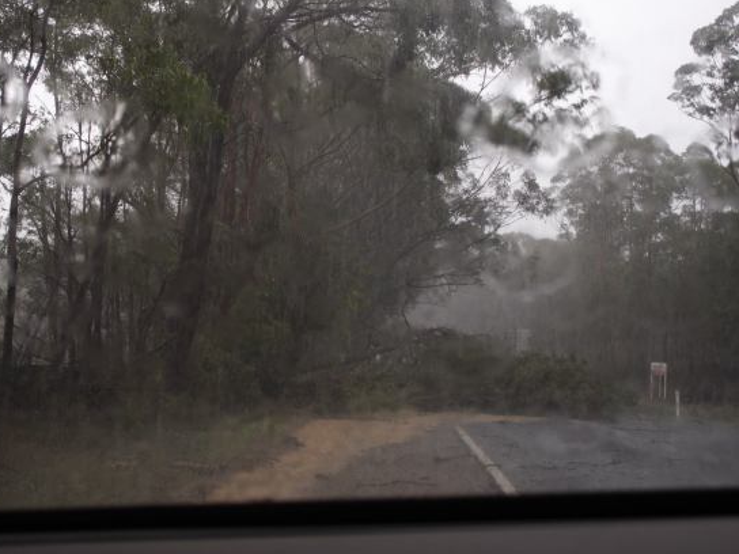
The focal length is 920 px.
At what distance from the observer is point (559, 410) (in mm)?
18758

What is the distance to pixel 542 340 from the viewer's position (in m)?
20.2

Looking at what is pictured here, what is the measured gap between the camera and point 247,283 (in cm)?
1867

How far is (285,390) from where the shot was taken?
1911 cm

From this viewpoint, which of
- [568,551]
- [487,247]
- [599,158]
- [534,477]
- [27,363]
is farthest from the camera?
[487,247]

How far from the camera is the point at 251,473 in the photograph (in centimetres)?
985

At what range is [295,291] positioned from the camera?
19.9 meters

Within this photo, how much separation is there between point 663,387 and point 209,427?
371 inches

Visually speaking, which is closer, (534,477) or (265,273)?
(534,477)

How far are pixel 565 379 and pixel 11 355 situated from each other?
10717 millimetres

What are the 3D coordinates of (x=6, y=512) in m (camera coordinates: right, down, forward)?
(-1.67, 1.08, 4.13)

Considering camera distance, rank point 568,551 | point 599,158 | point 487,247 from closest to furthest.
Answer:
point 568,551, point 599,158, point 487,247

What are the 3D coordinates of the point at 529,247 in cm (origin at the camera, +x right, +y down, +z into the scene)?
(455, -86, 2676)

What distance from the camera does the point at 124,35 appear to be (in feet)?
41.4

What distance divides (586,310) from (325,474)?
41.8 ft

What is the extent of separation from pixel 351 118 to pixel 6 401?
9.87 meters

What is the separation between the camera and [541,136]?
2105 centimetres

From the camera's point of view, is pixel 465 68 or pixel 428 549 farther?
pixel 465 68

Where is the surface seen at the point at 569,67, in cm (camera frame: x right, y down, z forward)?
(445, -469, 2065)

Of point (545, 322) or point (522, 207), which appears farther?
point (522, 207)

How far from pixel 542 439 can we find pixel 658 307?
8.21 metres

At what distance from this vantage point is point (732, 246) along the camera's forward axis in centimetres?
1964

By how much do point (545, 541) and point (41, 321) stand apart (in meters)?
12.5
